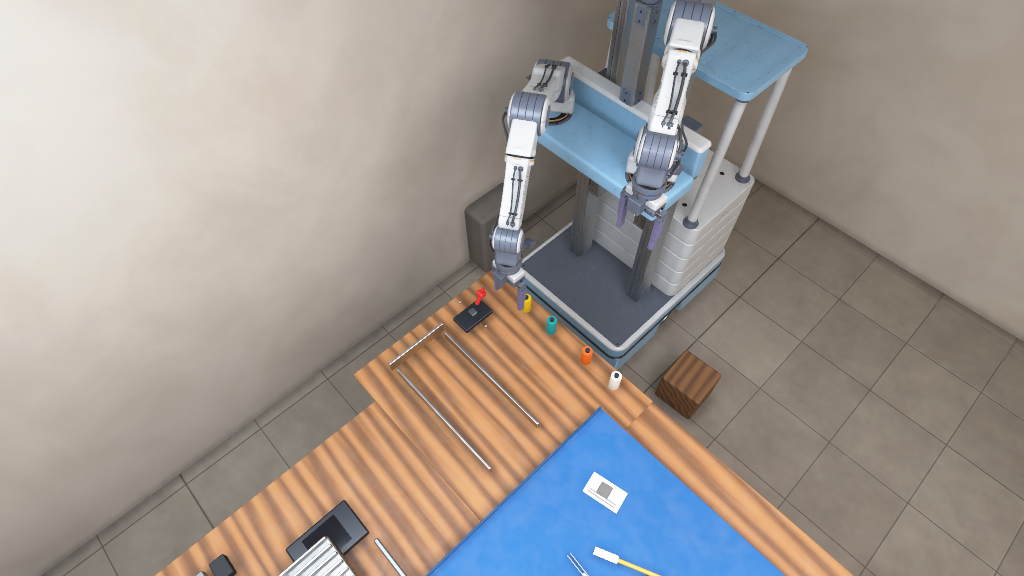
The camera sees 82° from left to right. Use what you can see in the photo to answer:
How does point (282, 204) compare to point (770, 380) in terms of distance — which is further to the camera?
point (770, 380)

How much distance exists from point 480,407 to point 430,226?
3.190ft

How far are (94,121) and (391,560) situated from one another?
1124 millimetres

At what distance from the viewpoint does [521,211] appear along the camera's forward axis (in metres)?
1.37

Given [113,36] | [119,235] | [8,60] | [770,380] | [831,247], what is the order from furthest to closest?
[831,247], [770,380], [119,235], [113,36], [8,60]

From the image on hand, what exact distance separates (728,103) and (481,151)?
1323mm

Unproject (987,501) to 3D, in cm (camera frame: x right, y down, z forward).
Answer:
(165.6, 74.3, 206.7)

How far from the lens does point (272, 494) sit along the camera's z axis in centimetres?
141.2

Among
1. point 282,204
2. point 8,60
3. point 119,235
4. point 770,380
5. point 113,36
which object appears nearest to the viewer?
point 8,60

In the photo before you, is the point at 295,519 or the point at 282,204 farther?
the point at 282,204

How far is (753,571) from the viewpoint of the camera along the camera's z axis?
128.8 centimetres

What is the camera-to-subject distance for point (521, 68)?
2100 mm

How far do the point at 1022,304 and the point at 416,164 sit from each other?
7.887 ft

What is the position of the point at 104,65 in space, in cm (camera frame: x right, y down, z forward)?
(-81.0, -44.2, 117.9)

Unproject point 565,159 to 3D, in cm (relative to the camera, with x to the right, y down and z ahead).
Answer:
(15.0, -36.0, 166.1)

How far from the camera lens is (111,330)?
156.8 cm

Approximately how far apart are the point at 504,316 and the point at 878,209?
6.127ft

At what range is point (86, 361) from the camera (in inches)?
61.89

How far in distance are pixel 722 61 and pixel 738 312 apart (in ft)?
3.96

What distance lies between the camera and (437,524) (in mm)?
1371

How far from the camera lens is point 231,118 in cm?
144.0

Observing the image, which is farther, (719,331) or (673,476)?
(719,331)

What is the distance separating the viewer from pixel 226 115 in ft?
4.68
